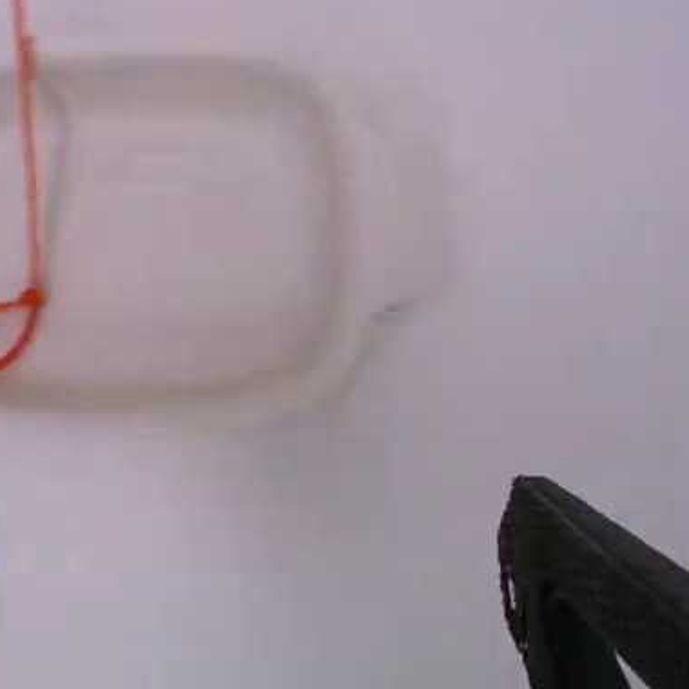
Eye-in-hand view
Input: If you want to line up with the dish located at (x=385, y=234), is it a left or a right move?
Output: Right.
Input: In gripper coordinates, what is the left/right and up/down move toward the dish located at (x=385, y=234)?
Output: Right: 4.9 centimetres, down: 2.8 centimetres.
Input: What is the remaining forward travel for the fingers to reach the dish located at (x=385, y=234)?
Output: 15.9 centimetres.
